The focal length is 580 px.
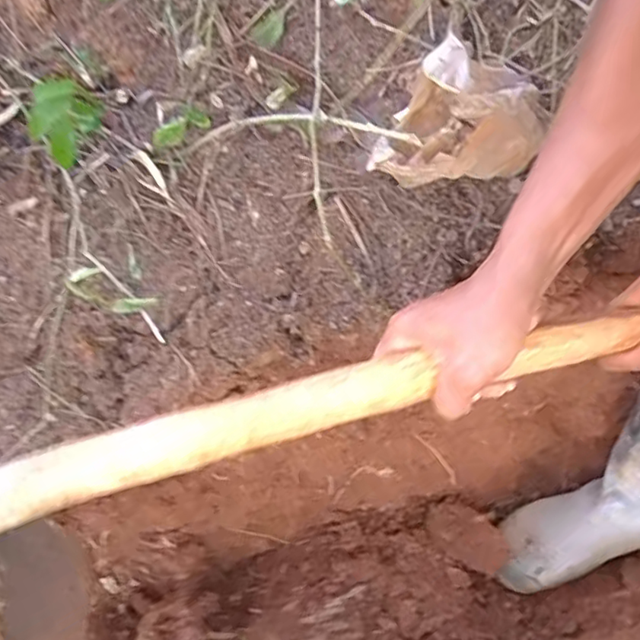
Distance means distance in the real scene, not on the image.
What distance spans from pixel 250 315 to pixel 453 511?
404 mm

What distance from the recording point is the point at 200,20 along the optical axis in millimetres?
588

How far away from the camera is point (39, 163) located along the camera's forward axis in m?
0.57

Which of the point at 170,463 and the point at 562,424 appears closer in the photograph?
the point at 170,463

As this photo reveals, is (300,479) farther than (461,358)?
Yes

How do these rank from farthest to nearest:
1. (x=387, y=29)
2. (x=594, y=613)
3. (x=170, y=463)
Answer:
1. (x=594, y=613)
2. (x=387, y=29)
3. (x=170, y=463)

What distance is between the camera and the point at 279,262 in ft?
1.93

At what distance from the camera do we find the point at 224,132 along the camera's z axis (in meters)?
0.58

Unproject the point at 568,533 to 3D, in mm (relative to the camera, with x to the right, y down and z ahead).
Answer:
(300, 260, 743)

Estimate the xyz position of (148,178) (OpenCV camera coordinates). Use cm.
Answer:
(-17.1, -14.0, 56.4)

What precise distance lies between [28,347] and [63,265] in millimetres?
94

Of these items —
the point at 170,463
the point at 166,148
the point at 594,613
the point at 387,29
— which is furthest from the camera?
the point at 594,613

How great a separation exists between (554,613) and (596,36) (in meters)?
0.67

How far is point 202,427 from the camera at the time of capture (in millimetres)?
397

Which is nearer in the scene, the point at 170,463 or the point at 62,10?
the point at 170,463

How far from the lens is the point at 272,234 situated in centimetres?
59.2

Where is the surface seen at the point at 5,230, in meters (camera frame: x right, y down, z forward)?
(-0.322, -0.091, 0.572)

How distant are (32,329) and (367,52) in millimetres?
465

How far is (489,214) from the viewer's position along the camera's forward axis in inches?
24.09

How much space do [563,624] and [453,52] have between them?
67.2 cm

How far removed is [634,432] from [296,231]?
423 millimetres

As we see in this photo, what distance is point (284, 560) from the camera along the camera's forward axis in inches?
29.30

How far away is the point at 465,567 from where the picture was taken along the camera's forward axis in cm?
73.1
